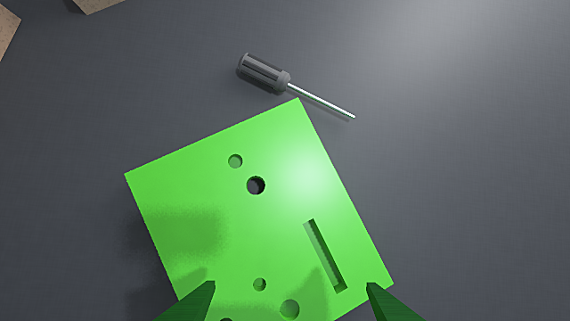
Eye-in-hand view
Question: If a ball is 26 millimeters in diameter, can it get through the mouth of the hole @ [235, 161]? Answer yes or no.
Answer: No

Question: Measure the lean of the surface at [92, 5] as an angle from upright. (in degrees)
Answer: 0°

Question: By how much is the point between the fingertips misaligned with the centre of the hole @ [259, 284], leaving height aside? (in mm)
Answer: 26 millimeters

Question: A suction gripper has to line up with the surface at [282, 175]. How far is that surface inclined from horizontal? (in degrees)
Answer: 0°

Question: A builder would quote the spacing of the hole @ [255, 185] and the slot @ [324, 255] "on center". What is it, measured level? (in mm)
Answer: 81 millimeters

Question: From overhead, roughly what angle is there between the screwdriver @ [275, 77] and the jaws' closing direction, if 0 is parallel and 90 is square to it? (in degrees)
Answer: 25°

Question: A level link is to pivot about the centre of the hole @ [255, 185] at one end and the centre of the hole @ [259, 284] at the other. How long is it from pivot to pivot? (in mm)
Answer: 78 millimeters

